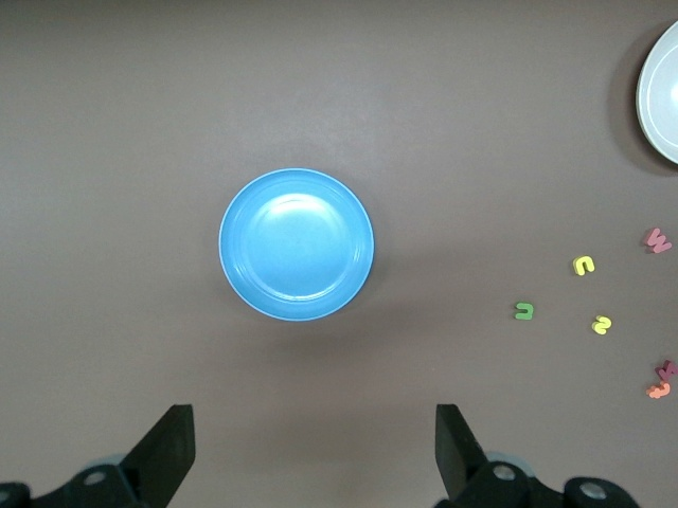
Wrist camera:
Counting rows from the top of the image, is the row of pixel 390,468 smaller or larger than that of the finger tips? The row number is larger for pixel 390,468.
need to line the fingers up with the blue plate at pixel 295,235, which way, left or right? Should be left.
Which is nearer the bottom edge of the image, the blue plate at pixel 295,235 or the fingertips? The fingertips are nearer the bottom of the image than the blue plate at pixel 295,235.
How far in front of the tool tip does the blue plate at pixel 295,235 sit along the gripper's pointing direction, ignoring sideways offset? The blue plate at pixel 295,235 is 38.6 cm ahead.
